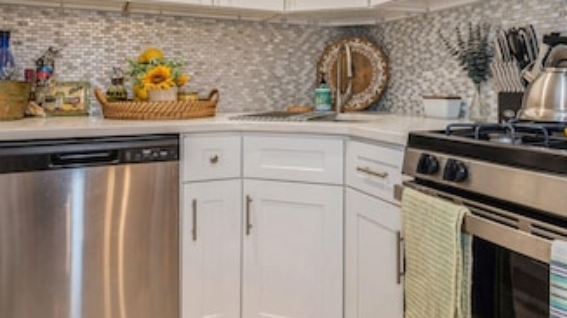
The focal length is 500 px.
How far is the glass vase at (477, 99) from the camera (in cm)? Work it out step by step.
Edge pixels: (483, 81), (483, 122)
True size: about 16.4 cm
Size in the image = 122 - 81 = 41 px
Distance = focal length * true size / size in the image = 500 * 16.4 / 41 = 200.0 cm
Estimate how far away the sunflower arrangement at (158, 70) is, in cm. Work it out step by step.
Edge pixels: (128, 75), (188, 75)
True size: about 26.7 cm
Size in the image = 188 - 128 = 60 px
Distance = focal length * true size / size in the image = 500 * 26.7 / 60 = 222.5 cm
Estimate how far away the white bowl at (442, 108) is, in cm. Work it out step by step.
Edge pixels: (422, 107), (462, 108)
True size: about 16.1 cm
Size in the image = sqrt((462 - 422)^2 + (108 - 107)^2) = 40 px
Distance = focal length * true size / size in the image = 500 * 16.1 / 40 = 201.3 cm
